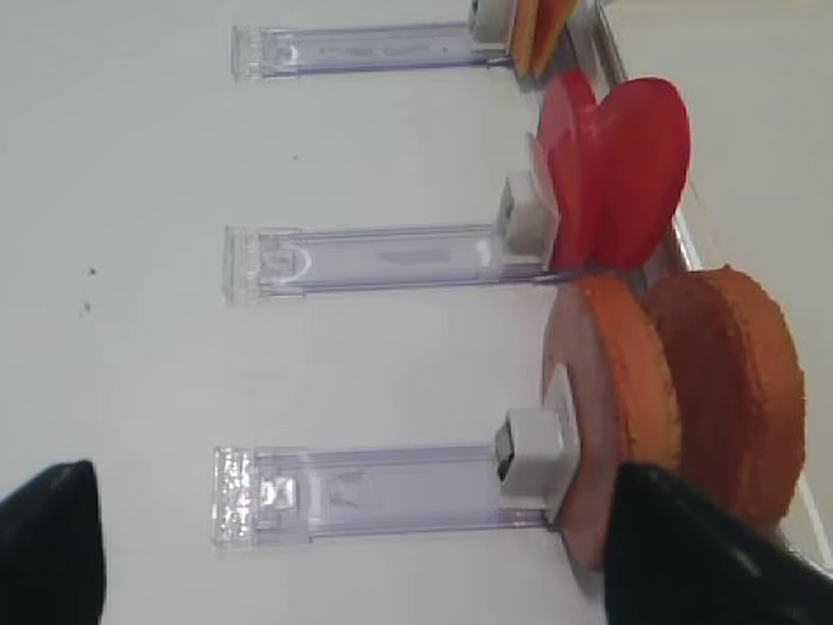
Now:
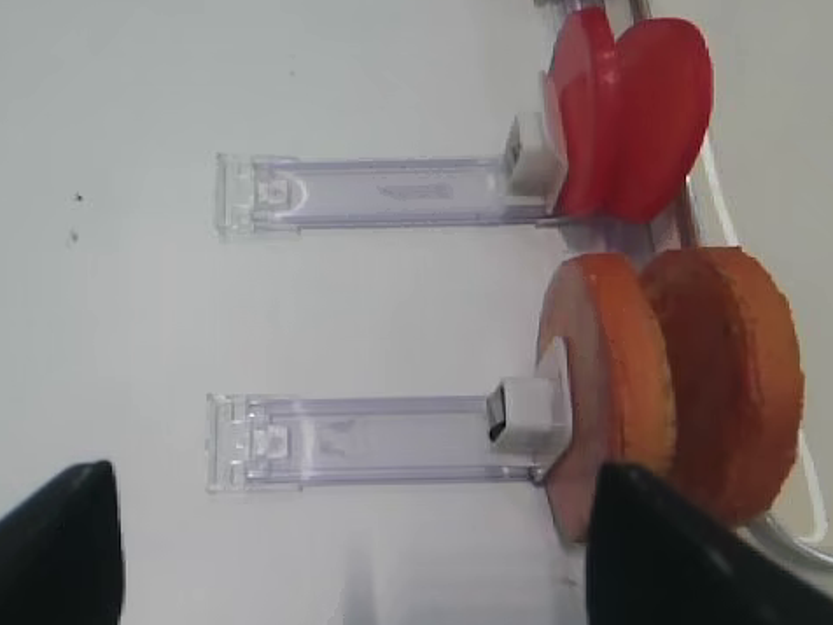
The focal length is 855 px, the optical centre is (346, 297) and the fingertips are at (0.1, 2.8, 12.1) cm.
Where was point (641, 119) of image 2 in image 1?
[625, 166]
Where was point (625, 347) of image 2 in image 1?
[623, 349]
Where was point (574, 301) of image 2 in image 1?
[572, 320]
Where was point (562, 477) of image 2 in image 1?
[574, 506]
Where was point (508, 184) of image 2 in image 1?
[504, 243]
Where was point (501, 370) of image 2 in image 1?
[506, 408]
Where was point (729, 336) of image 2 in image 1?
[725, 340]
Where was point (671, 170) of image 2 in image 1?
[657, 212]
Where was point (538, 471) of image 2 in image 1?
[550, 512]
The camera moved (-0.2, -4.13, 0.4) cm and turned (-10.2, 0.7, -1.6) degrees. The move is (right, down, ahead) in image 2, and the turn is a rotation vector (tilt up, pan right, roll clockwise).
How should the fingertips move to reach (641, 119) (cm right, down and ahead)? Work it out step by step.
In image 1: (625, 166)
Lens distortion: small
With the camera's turn undone = (625, 166) rotated by (10.2, -0.7, 1.6) degrees = (631, 13)
Shift in y = 13 - 119 = -106 px
Pixels from centre = 13 - 297 = -284 px
Depth = (focal length * move down - pixels from centre * move ahead) / shift = (855 * (-4.13) - (-284) * 0.4) / (-106) = (-3531.15 - (-113.6)) / (-106) = -3417.55 / (-106) = 32.2 cm
Right of the camera: about 11.0 cm
Down from the camera: about -6.6 cm
From the fingertips = (right, down, depth) - fingertips = (11.0, -6.6, 32.2) - (0.1, 2.8, 12.1) = (10.9, -9.4, 20.1) cm
Between the fingers? no
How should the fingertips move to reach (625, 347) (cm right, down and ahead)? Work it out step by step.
In image 1: (623, 349)
Lens distortion: small
With the camera's turn undone = (623, 349) rotated by (10.2, -0.7, 1.6) degrees = (613, 204)
Shift in y = 204 - 347 = -143 px
Pixels from centre = 204 - 297 = -93 px
Depth = (focal length * move down - pixels from centre * move ahead) / shift = (855 * (-4.13) - (-93) * 0.4) / (-143) = (-3531.15 - (-37.2)) / (-143) = -3493.95 / (-143) = 24.4 cm
Right of the camera = (x - centre x) * depth / focal length = (625 - 346) * 24.4 / 855 = 8.0 cm
Down from the camera = (y - centre y) * depth / focal length = (347 - 297) * 24.4 / 855 = 1.4 cm
From the fingertips = (right, down, depth) - fingertips = (8.0, 1.4, 24.4) - (0.1, 2.8, 12.1) = (7.9, -1.4, 12.3) cm
Between the fingers? no
